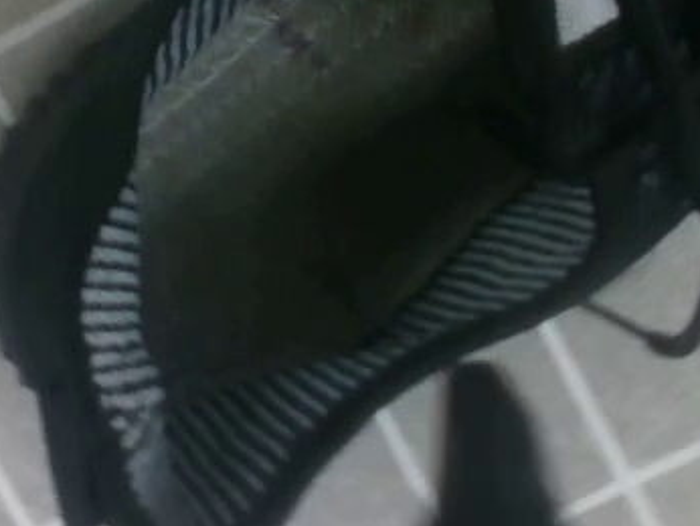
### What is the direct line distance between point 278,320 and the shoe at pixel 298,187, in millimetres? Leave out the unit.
28

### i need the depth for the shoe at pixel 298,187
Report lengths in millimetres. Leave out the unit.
249

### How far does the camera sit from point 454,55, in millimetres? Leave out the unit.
248

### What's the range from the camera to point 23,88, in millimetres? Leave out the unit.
249

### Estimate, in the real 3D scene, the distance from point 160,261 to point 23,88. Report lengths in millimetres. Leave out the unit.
46

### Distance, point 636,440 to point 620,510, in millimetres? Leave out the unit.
15

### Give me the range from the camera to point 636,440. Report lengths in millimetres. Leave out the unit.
265

